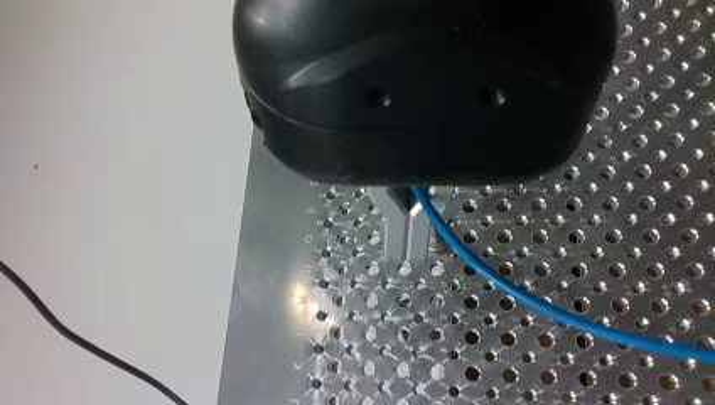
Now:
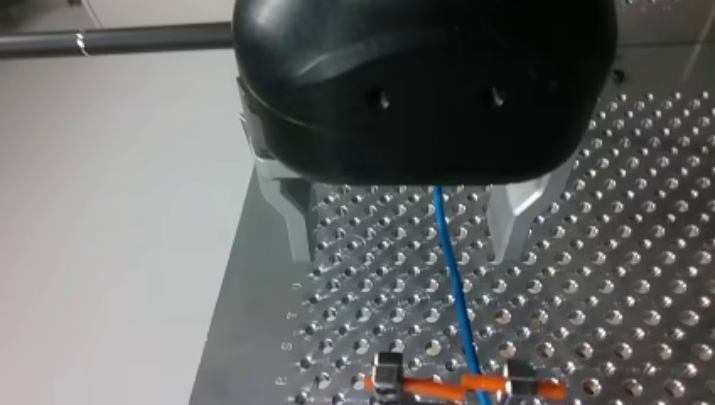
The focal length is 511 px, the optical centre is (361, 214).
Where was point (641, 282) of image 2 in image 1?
[629, 52]
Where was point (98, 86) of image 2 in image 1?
out of view
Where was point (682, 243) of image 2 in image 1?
[675, 13]
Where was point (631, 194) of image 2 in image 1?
out of view
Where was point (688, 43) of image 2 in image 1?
out of view
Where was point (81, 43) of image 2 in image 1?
out of view
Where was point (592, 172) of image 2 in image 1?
out of view
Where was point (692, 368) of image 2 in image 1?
[660, 123]
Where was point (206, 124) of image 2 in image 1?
out of view
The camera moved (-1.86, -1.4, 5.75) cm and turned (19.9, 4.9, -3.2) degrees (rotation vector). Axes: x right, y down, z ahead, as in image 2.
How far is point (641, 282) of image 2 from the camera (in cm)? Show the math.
In image 1: (629, 52)
Lens distortion: small
Corrected for the turn = (629, 52) rotated by (-19.9, -4.9, 3.2) degrees = (569, 250)
Parallax in x = 569 - 641 = -72 px
Pixels from centre = 569 - 361 = 208 px
Depth = (focal length × move right - pixels from centre × move ahead) / parallax = (511 × (-1.86) - 208 × 5.75) / (-72) = (-950.46 - 1196) / (-72) = -2146.46 / (-72) = 29.8 cm
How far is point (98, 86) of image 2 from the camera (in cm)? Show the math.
In image 1: out of view, so can't triangulate
Depth ≈ 169.2 cm
